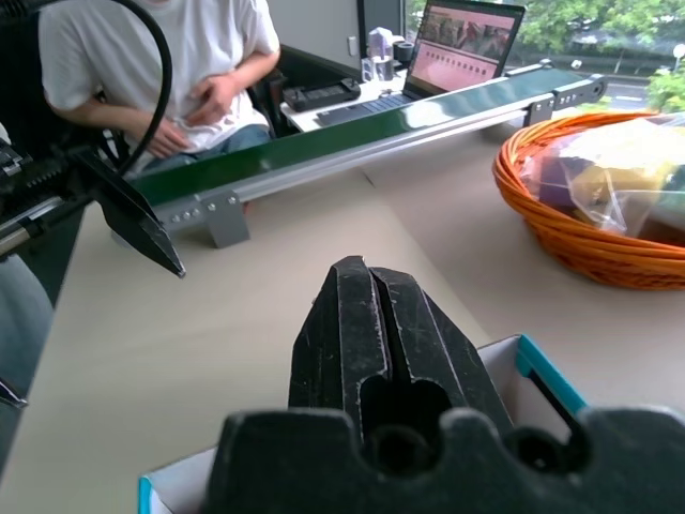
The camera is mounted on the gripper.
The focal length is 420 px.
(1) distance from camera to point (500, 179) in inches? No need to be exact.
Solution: 15
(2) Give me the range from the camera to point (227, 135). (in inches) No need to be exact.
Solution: 39
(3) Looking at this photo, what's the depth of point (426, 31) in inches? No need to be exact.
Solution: 38
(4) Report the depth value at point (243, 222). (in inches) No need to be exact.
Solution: 18
